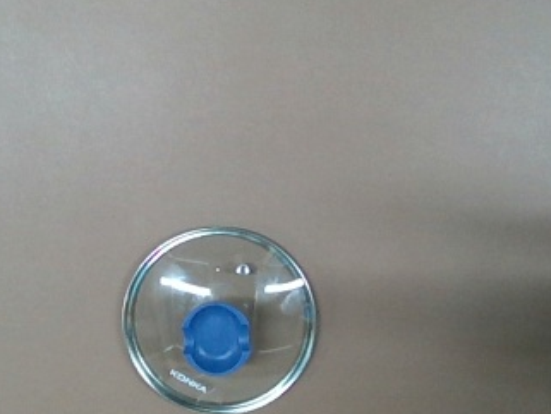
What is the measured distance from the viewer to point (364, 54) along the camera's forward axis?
1.886ft

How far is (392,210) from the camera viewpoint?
59.0 cm

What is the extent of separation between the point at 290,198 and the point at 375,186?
74mm

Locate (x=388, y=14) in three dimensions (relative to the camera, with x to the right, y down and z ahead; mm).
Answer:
(95, -163, 572)

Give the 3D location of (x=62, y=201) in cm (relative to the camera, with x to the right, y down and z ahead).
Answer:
(-18.8, -0.5, 57.6)

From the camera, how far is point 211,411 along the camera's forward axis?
0.60m

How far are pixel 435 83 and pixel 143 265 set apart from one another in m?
0.30

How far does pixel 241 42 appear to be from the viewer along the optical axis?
22.39 inches

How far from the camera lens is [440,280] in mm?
598

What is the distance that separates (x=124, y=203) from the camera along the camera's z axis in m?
0.58

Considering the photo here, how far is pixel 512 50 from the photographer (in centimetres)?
58.0

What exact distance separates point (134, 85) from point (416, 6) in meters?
0.25

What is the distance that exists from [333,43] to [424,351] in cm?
28.3

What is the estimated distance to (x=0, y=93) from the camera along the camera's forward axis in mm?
564

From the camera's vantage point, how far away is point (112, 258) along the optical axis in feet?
1.92

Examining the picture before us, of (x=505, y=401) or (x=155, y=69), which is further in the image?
(x=505, y=401)

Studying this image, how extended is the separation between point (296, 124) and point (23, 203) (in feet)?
0.82

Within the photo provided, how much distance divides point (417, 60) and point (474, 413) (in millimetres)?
319

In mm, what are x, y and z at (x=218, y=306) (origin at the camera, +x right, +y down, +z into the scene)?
(-46, 80, 533)
